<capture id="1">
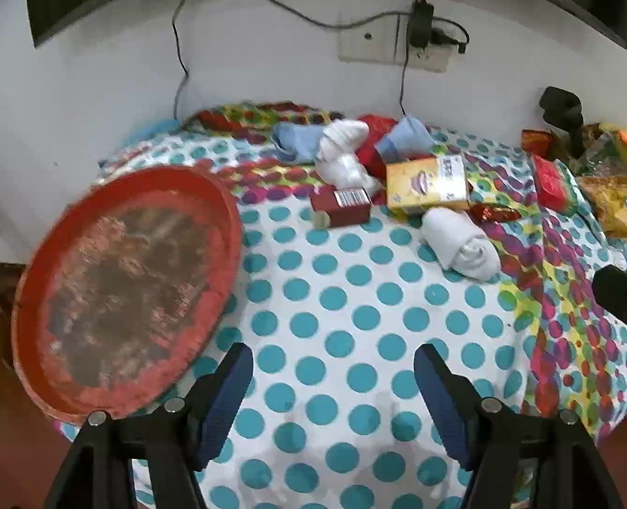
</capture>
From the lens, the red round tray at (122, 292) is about 26 centimeters away.
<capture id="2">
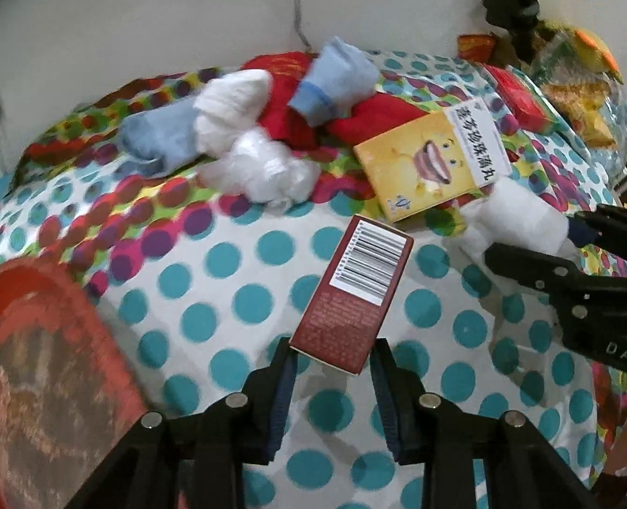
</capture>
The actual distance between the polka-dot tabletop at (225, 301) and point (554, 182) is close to 33 centimeters.
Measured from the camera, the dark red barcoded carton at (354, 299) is 11 centimeters away.
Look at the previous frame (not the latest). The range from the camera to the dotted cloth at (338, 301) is 25 centimeters.
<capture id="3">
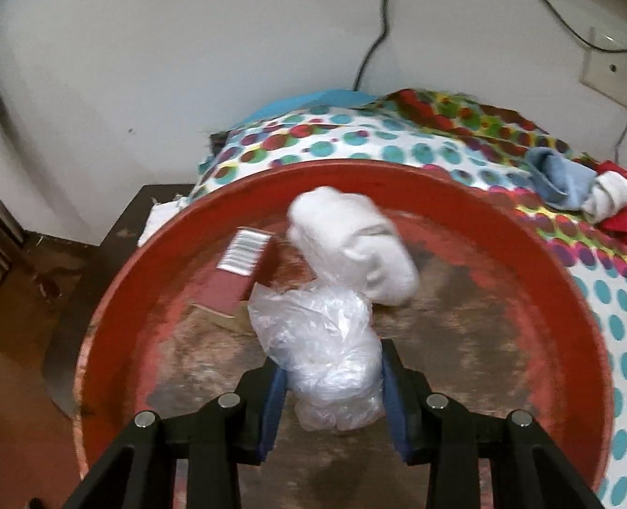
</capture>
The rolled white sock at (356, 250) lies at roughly 15 centimeters from the camera.
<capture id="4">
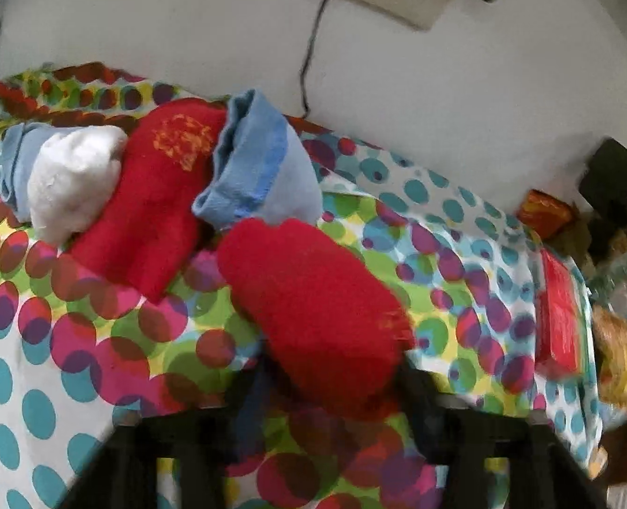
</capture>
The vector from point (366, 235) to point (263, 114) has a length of 10 centimeters.
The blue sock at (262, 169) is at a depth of 11 centimeters.
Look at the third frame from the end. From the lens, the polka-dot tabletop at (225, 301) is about 16 centimeters away.
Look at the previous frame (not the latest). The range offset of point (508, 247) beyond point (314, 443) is 4 centimeters.
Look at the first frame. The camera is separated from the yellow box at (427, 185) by 27 centimeters.
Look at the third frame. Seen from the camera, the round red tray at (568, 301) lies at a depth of 13 centimeters.
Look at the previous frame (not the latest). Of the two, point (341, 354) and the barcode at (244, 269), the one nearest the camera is point (341, 354).
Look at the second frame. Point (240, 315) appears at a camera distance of 16 centimeters.
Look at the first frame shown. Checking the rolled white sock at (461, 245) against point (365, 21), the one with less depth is the rolled white sock at (461, 245).
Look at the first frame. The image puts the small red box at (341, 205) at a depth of 29 centimeters.
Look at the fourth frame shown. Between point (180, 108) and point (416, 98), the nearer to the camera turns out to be point (180, 108).
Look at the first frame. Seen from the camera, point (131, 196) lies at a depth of 36 centimeters.
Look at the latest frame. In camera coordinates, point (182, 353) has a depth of 11 centimeters.
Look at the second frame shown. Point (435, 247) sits 18 centimeters from the camera.
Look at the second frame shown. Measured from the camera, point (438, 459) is 5 centimeters away.
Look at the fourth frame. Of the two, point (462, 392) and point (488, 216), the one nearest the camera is point (462, 392).
